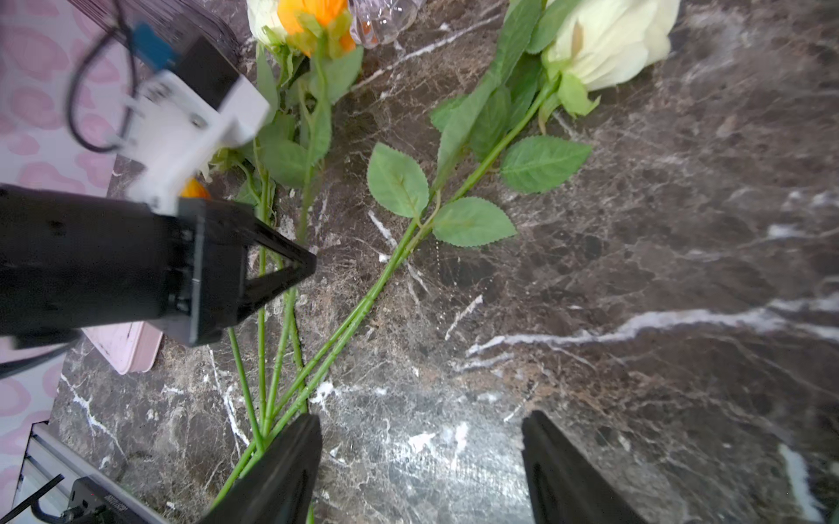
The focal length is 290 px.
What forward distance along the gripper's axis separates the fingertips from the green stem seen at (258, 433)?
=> Approximately 101 mm.
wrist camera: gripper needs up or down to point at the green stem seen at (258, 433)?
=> Down.
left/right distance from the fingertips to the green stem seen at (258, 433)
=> Left: 138 mm.
